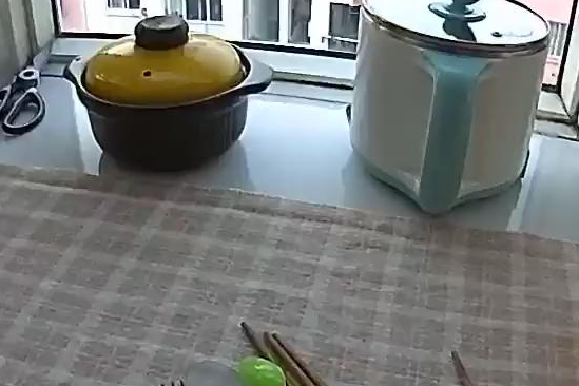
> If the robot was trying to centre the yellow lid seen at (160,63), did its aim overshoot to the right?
yes
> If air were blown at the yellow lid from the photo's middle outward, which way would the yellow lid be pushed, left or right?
left
